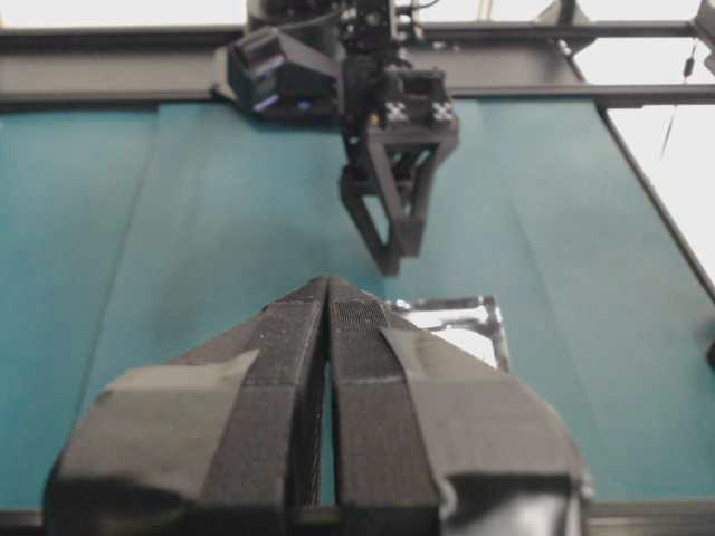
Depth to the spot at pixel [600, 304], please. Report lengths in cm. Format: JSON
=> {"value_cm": 50.2}
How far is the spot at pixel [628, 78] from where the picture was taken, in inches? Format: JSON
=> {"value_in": 29.5}
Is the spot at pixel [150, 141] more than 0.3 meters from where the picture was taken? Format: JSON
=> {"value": true}
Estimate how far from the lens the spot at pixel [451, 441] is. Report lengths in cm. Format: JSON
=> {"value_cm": 6.8}
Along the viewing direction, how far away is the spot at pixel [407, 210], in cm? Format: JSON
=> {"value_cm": 44.0}
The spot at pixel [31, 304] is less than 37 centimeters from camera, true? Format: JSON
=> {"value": false}
